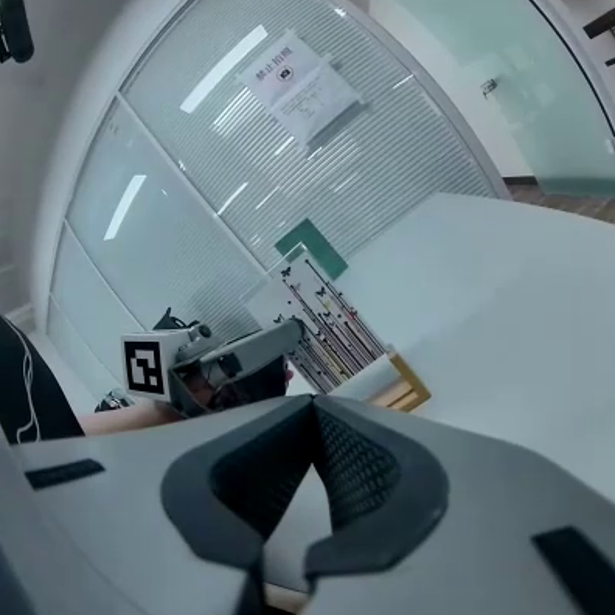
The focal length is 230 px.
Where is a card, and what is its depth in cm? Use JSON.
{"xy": [330, 320], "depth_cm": 23.7}
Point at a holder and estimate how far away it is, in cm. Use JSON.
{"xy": [403, 385], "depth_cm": 22.9}
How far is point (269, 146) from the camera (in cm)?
94.3
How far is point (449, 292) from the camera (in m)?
0.327
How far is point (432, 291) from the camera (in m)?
0.363
